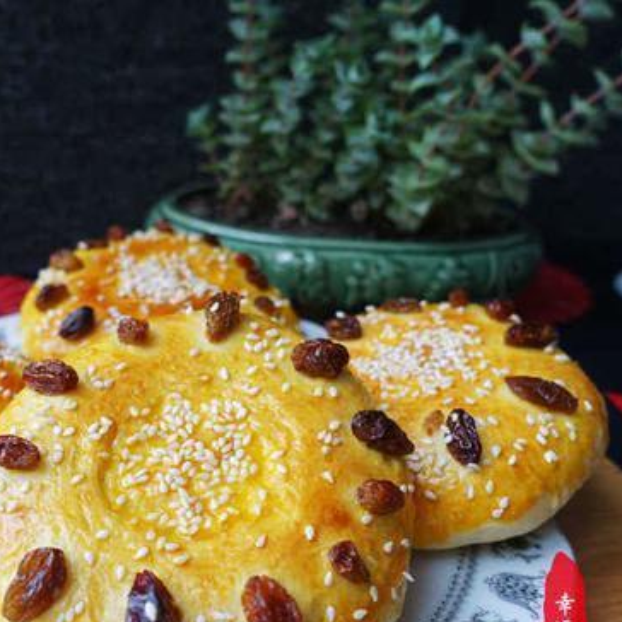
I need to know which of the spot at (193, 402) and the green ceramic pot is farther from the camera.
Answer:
The green ceramic pot.
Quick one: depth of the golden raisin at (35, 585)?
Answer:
23.3 cm.
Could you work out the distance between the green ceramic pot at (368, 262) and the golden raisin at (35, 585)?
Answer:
20.5 cm.
